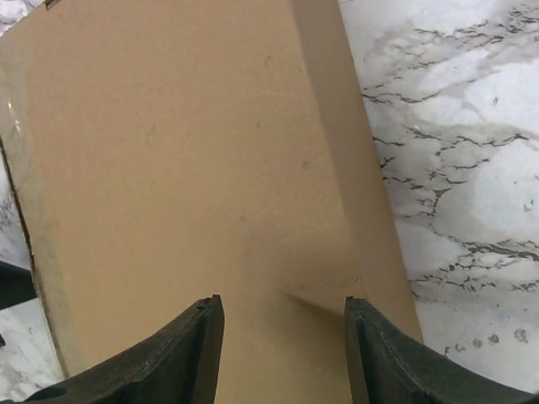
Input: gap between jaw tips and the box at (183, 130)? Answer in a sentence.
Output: Right now, the box at (183, 130) is 3.4 inches from the gripper tips.
